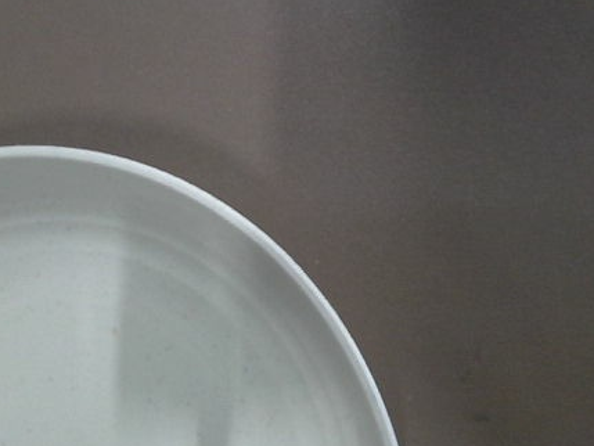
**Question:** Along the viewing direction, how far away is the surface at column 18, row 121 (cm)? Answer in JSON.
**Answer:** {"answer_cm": 19.9}

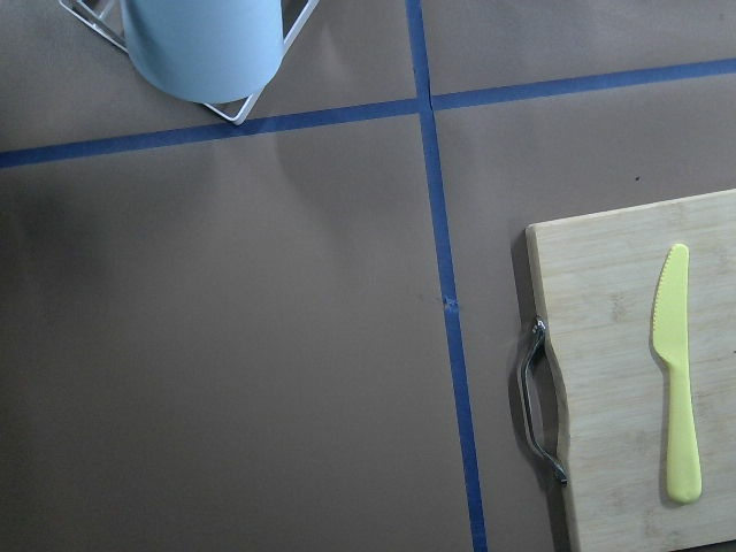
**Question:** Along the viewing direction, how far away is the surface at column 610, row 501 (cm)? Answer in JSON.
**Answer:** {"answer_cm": 36.1}

